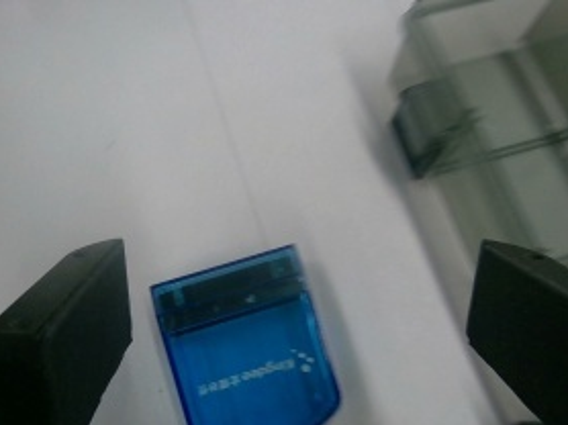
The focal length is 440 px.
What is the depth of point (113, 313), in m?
0.089
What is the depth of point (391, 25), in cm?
20.1
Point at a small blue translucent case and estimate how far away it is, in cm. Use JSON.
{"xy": [250, 346], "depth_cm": 14.0}
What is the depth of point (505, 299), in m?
0.086
